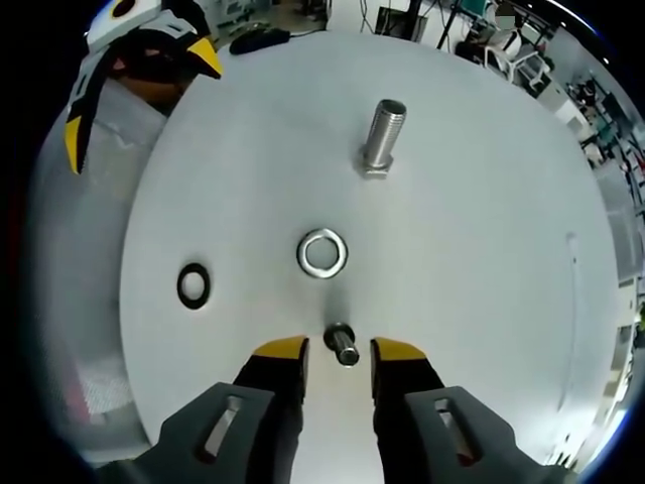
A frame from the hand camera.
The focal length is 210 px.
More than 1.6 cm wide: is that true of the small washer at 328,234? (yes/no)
Yes.
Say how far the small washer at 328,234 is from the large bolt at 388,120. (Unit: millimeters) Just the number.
88
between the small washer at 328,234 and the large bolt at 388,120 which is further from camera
small washer
